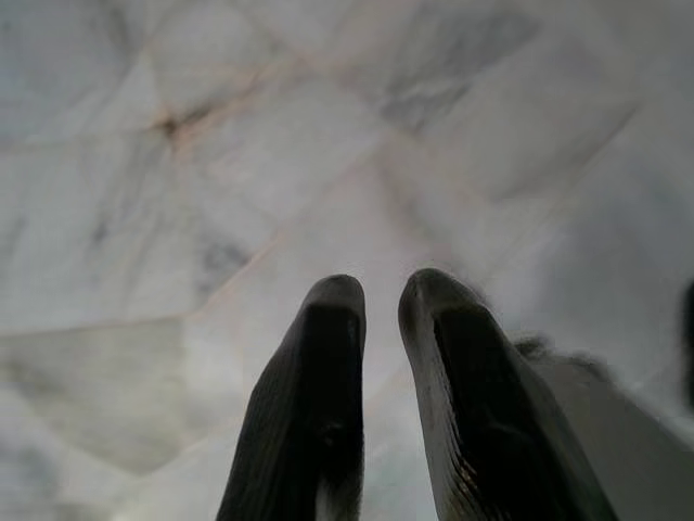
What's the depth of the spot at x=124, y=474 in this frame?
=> I'd say 0.786 m.
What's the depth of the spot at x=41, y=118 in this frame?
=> I'd say 0.824 m.
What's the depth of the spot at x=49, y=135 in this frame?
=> I'd say 0.820 m.
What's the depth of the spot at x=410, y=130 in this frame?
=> I'd say 0.678 m.
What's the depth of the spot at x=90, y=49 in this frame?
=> I'd say 0.811 m.
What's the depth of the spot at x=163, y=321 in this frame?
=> I'd say 0.760 m.
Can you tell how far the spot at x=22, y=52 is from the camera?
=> That's 0.833 m.
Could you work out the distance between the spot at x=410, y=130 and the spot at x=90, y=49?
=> 0.617 m or so.
